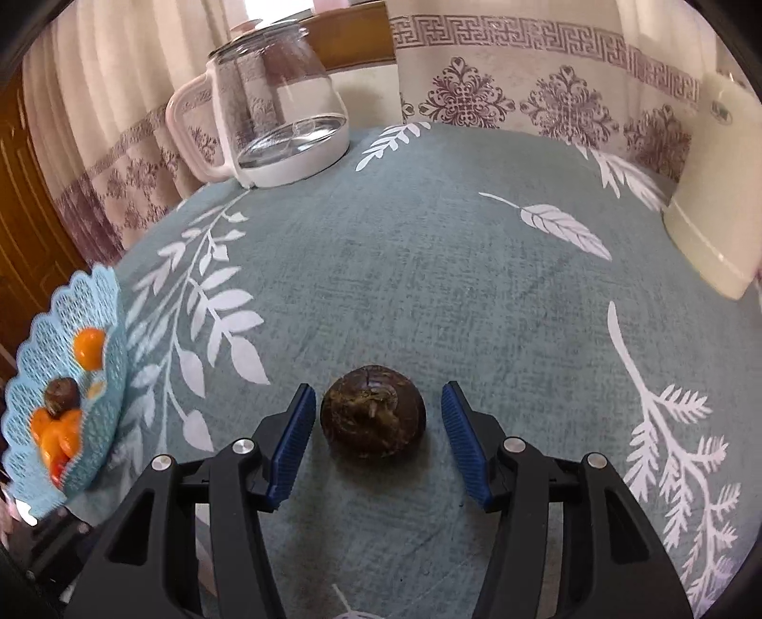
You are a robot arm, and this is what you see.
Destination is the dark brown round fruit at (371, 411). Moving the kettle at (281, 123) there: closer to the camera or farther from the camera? closer
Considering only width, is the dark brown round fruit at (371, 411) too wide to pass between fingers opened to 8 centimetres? no
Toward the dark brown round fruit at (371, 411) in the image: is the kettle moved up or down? down
